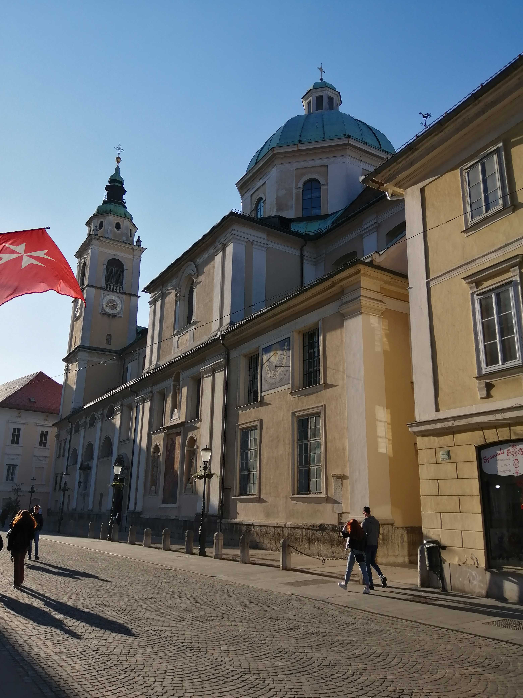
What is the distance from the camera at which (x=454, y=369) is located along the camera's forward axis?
12141 mm

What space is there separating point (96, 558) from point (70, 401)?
106 ft

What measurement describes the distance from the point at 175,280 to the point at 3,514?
17064 mm

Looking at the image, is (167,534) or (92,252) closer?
(167,534)

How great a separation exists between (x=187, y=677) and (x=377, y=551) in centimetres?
1055

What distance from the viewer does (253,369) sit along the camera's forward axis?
23.2 meters

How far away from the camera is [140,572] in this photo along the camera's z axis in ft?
45.7

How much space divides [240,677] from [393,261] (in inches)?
591

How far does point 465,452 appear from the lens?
11.4 meters

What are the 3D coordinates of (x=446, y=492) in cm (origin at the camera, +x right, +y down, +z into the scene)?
(372, 289, 1164)

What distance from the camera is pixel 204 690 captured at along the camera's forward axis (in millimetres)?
5188

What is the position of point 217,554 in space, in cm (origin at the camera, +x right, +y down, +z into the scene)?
(-133, 624, 1753)

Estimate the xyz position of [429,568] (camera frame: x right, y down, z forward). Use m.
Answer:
(3.34, 4.35, 11.48)

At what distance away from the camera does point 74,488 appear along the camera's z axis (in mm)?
42281

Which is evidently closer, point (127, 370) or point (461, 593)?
point (461, 593)

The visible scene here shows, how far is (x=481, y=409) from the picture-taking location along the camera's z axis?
11141 mm

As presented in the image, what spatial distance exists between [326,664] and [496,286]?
8.10m

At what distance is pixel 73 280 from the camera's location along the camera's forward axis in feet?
39.4

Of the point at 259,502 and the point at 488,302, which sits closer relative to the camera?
the point at 488,302

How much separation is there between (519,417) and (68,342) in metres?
47.0

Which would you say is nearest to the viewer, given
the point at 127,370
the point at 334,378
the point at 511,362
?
the point at 511,362

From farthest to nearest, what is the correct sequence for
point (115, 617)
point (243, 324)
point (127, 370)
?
point (127, 370), point (243, 324), point (115, 617)

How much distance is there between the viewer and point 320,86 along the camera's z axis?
3753 centimetres
